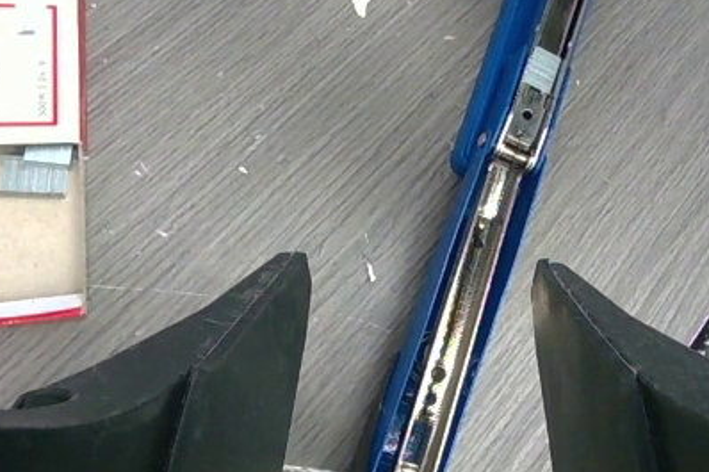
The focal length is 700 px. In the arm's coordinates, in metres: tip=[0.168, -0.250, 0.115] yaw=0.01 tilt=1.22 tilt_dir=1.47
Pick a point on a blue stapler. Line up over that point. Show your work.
Blue stapler: at (524, 77)
Spot straight below the gripper: (334, 327)
Error right in the picture ≈ 0.059 m
Error up in the picture ≈ 0.089 m
Picture right, in the arm's axes = (cos(yaw), sin(yaw)) = (cos(0.01), sin(0.01)) = (1.000, 0.010)
Picture up, in the arm's axes = (-sin(yaw), cos(yaw)) = (-0.010, 1.000)
Move = error right × picture right + error up × picture up = 0.059 × (1.000, 0.010) + 0.089 × (-0.010, 1.000) = (0.058, 0.090) m
New position = tip + move = (0.168, -0.250) + (0.058, 0.090) = (0.226, -0.160) m
Distance to move = √(0.058² + 0.090²) = 0.107 m
Lined up before moving (within 0.02 m)? 0.107 ≥ 0.02, so no
